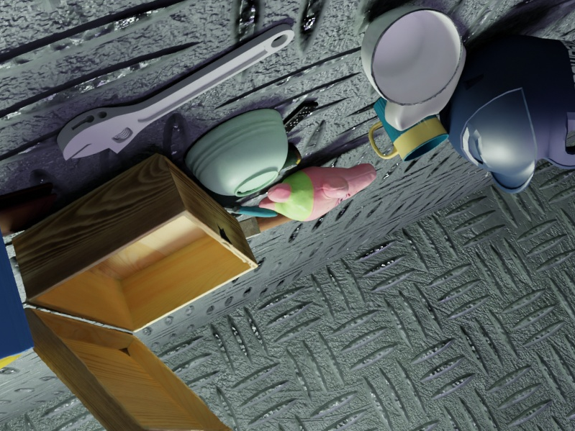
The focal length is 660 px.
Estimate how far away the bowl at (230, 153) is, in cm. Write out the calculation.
Edge pixels: (186, 153), (289, 153)
Real size across the line of sight ≈ 14.1 cm
Size in the image = 289 - 186 = 103 px
Distance = focal length * real size / size in the image = 660 * 14.1 / 103 = 90.3 cm
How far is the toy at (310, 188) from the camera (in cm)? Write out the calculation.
Edge pixels: (259, 206), (376, 172)
Real size across the line of sight ≈ 23.3 cm
Size in the image = sqrt((376 - 259)^2 + (206 - 172)^2) = 122 px
Distance = focal length * real size / size in the image = 660 * 23.3 / 122 = 126.0 cm
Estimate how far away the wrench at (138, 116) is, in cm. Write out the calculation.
Edge pixels: (59, 147), (292, 40)
Real size across the line of sight ≈ 26.8 cm
Size in the image = sqrt((292 - 59)^2 + (147 - 40)^2) = 256 px
Distance = focal length * real size / size in the image = 660 * 26.8 / 256 = 69.1 cm
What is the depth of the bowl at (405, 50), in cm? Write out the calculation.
Edge pixels: (361, 52), (461, 52)
Real size across the line of sight ≈ 11.8 cm
Size in the image = 461 - 361 = 100 px
Distance = focal length * real size / size in the image = 660 * 11.8 / 100 = 77.9 cm
